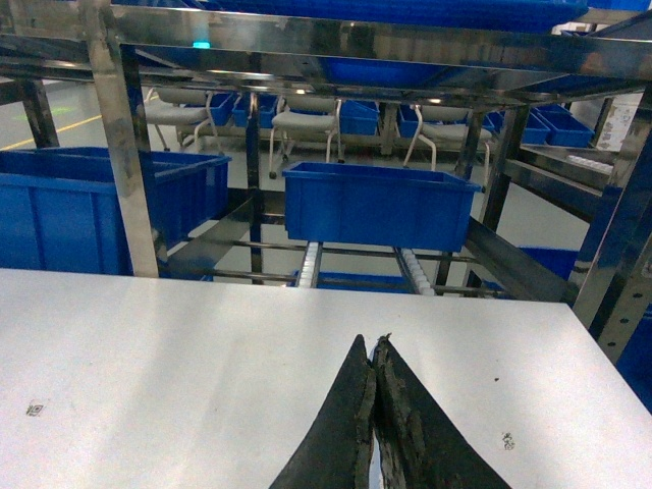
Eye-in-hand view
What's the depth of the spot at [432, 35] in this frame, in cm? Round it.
43 centimeters
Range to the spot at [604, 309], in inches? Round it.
26 inches
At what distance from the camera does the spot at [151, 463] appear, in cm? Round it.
35 centimeters
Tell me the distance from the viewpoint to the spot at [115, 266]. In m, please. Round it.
0.67 meters
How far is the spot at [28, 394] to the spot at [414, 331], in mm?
431 millimeters
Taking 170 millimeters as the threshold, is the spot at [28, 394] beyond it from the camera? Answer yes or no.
yes
